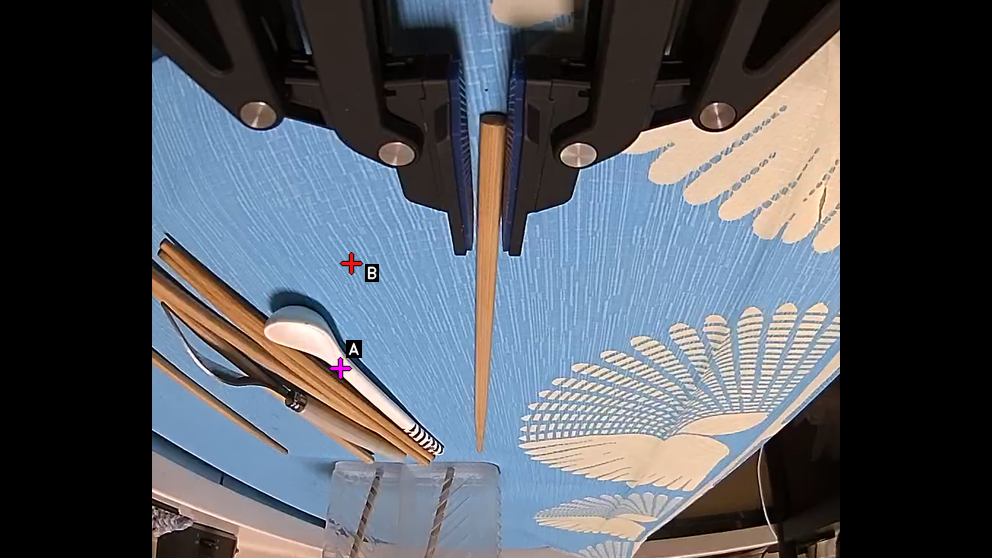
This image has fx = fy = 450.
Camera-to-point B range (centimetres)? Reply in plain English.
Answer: About 14.8 cm.
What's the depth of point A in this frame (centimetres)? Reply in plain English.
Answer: Looks like 19.2 cm.
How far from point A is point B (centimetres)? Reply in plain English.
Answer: 6.7 cm
